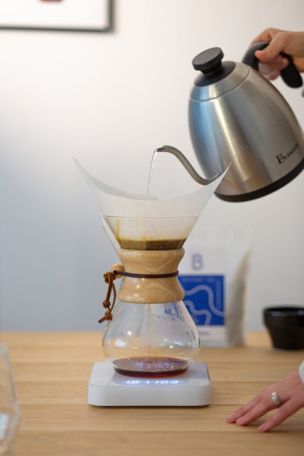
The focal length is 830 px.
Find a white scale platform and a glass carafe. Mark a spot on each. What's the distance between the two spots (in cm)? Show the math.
White scale platform: pixel (149, 388), depth ≈ 106.9 cm
Glass carafe: pixel (150, 299), depth ≈ 109.2 cm
Offset across the image ≈ 11.3 cm
Depth offset = 109.2 − 106.9 = 2.3 cm
Distance = √(offset across the image² + depth offset²) = √(11.3² + 2.3²) = 11.5 cm
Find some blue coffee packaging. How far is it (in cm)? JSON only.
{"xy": [217, 285], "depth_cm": 144.7}
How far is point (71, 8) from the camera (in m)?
1.915
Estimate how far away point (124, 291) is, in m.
1.112
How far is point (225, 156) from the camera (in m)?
1.213
